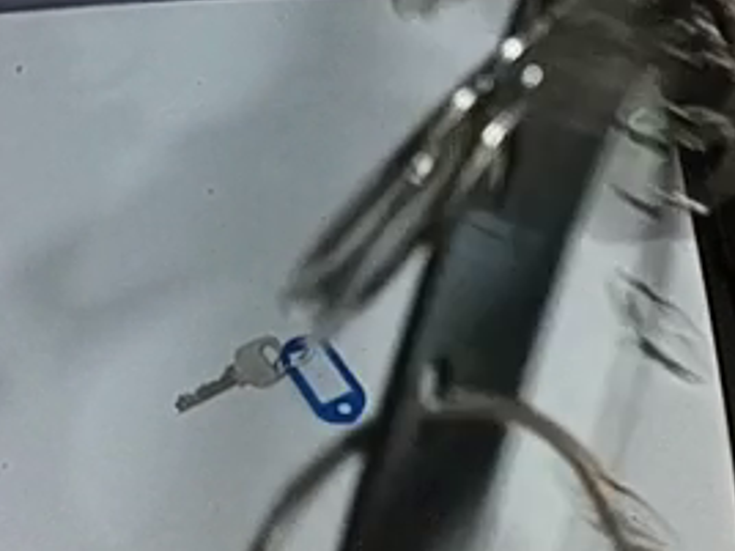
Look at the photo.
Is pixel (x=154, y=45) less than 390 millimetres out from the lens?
No.
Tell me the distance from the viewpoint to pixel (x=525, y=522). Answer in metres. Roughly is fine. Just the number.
0.34
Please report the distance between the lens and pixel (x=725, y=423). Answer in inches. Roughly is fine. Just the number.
14
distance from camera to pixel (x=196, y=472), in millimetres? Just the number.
367
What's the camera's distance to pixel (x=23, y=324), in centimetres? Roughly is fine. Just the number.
43
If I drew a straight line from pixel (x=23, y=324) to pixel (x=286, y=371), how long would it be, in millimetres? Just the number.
135
